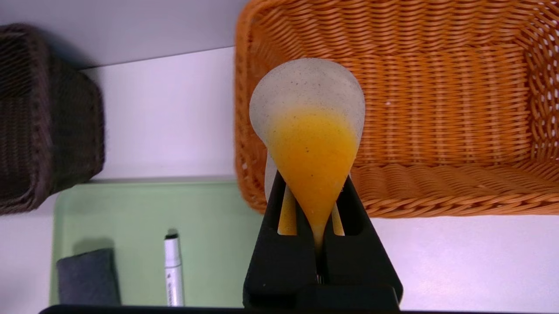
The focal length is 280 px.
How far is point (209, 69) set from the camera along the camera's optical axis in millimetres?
365

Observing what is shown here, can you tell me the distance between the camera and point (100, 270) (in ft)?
1.10

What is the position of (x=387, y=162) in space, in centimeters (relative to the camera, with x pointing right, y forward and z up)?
(10.9, 29.2, -0.4)

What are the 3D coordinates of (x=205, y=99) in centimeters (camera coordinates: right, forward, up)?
(-9.8, 36.2, 7.6)

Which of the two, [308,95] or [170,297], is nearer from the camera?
[308,95]

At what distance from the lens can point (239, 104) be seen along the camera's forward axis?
0.25m

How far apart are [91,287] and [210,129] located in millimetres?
231

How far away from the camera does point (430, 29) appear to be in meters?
0.27

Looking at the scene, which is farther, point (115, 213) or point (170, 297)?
point (115, 213)

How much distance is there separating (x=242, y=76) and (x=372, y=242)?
0.22 metres

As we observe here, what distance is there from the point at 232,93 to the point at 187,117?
0.07m

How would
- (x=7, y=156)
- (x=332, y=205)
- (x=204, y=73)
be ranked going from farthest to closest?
(x=7, y=156) > (x=204, y=73) > (x=332, y=205)

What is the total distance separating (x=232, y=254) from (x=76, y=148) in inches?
8.65

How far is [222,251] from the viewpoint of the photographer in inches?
13.01

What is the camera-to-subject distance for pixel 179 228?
0.35 m

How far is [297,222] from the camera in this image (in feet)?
0.26

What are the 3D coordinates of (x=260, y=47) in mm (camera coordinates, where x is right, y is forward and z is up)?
(-21, 276, 109)

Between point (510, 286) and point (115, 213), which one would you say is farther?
point (115, 213)

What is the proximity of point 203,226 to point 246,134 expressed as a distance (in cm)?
14.8

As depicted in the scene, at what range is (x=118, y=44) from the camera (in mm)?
347

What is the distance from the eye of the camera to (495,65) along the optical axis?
27.3 centimetres

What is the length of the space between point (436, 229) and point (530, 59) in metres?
0.18

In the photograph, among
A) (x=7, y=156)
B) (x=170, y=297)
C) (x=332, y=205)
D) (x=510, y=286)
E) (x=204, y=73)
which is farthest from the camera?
(x=7, y=156)
